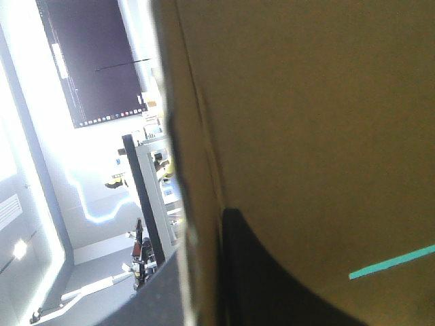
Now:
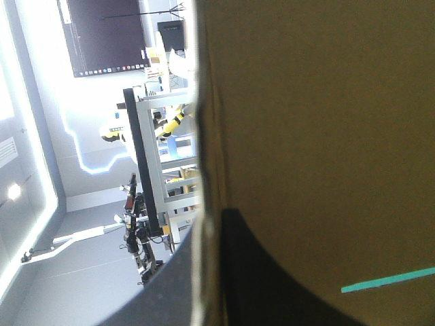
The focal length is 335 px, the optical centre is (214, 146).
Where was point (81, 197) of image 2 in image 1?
[88, 248]
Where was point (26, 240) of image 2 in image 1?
[34, 300]
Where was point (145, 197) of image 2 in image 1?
[152, 242]
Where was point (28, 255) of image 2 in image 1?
[36, 315]
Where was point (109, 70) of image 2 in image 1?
[108, 117]
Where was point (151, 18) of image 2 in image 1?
[144, 65]
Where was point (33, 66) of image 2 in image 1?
[34, 121]
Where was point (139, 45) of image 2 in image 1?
[135, 91]
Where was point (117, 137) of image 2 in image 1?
[120, 183]
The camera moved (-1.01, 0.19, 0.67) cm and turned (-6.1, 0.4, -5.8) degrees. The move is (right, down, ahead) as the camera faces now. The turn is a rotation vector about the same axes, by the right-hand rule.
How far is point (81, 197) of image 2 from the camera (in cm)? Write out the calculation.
Same point in image 1: (88, 248)
Lens distortion: small
Corrected for the turn = (88, 248) rotated by (6.1, -0.4, 5.8) degrees = (81, 197)
Shift in x = 81 - 81 = 0 px, too small to triangulate
Depth by eye ≈ 605.8 cm
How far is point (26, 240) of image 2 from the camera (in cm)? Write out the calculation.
Same point in image 1: (34, 300)
Lens distortion: small
Corrected for the turn = (34, 300) rotated by (6.1, -0.4, 5.8) degrees = (26, 241)
Shift in y = 241 - 240 = 1 px, too small to triangulate
Depth by eye ≈ 491.7 cm
